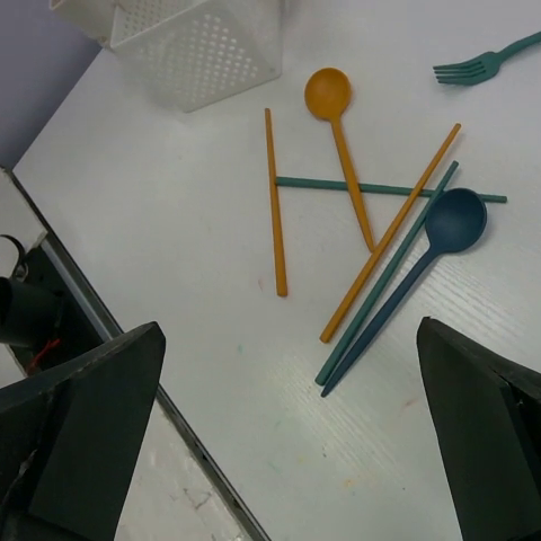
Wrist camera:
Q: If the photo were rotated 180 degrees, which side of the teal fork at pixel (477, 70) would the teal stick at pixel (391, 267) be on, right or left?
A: Right
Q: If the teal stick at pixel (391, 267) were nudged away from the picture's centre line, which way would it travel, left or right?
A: Right
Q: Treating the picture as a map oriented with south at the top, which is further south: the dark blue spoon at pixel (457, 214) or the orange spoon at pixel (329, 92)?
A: The orange spoon
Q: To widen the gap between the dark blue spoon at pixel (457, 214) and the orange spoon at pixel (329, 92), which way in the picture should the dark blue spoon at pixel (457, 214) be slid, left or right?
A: Right
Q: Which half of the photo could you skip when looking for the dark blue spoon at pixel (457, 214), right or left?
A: Left
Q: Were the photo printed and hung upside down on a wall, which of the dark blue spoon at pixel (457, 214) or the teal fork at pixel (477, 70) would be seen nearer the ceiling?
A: The dark blue spoon
